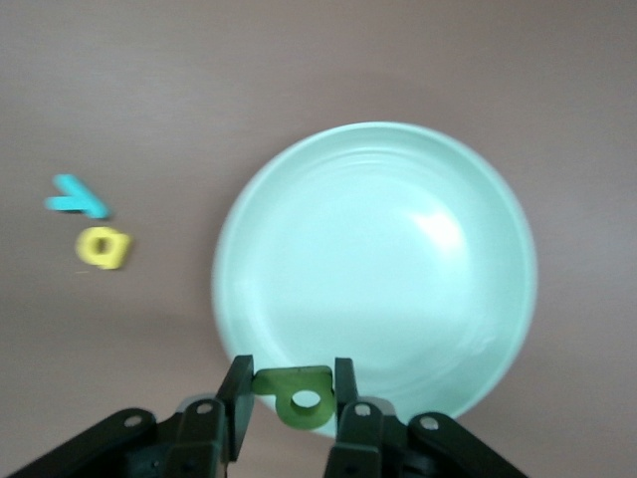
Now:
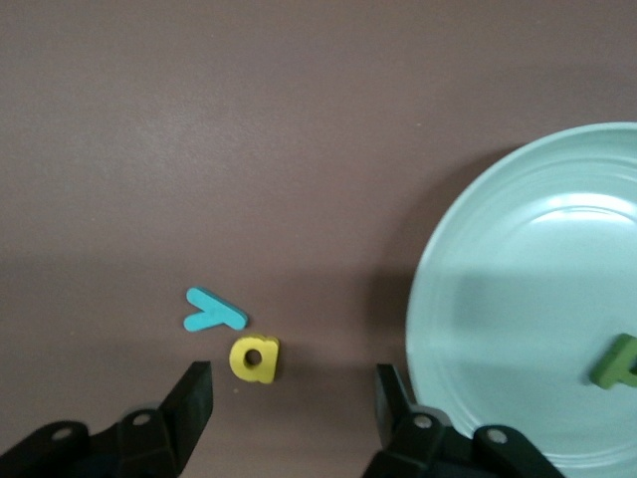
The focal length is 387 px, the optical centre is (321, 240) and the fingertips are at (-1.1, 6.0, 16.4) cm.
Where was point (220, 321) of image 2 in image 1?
[82, 208]
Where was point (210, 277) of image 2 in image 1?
[86, 170]
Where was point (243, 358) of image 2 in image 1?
[92, 243]
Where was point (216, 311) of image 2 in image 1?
[81, 199]
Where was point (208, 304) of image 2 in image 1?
[76, 191]
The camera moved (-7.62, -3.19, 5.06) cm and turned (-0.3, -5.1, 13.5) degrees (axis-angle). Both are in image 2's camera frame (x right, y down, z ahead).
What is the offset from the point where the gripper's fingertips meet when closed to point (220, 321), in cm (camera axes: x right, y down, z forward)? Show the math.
In image 1: (82, 208)
Lens distortion: small
Without the rotation = (82, 208) rotated by (0.3, 5.1, -13.5) degrees = (126, 258)
Shift in x = 126 - 220 = -94 px
Pixels from centre = 126 - 321 = -195 px
Depth = (focal length × move right - pixels from centre × move ahead) / shift = (387 × (-7.62) - (-195) × 5.06) / (-94) = (-2948.94 - (-986.7)) / (-94) = -1962.24 / (-94) = 20.9 cm
Right of the camera = (x - centre x) × depth / focal length = (220 - 321) × 20.9 / 387 = -5.5 cm
Down from the camera = (y - centre y) × depth / focal length = (321 - 240) × 20.9 / 387 = 4.4 cm
From the fingertips = (right, down, depth) - fingertips = (-5.5, 4.4, 20.9) - (-1.1, 6.0, 16.4) = (-4.4, -1.6, 4.5) cm
Between the fingers? no
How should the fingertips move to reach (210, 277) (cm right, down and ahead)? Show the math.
In image 1: (86, 170)
Lens distortion: small
Without the rotation = (86, 170) rotated by (0.3, 5.1, -13.5) degrees = (121, 222)
Shift in x = 121 - 210 = -89 px
Pixels from centre = 121 - 321 = -200 px
Depth = (focal length × move right - pixels from centre × move ahead) / shift = (387 × (-7.62) - (-200) × 5.06) / (-89) = (-2948.94 - (-1012)) / (-89) = -1936.94 / (-89) = 21.8 cm
Right of the camera = (x - centre x) × depth / focal length = (210 - 321) × 21.8 / 387 = -6.3 cm
Down from the camera = (y - centre y) × depth / focal length = (277 - 240) × 21.8 / 387 = 2.1 cm
From the fingertips = (right, down, depth) - fingertips = (-6.3, 2.1, 21.8) - (-1.1, 6.0, 16.4) = (-5.2, -3.9, 5.4) cm
Between the fingers? no
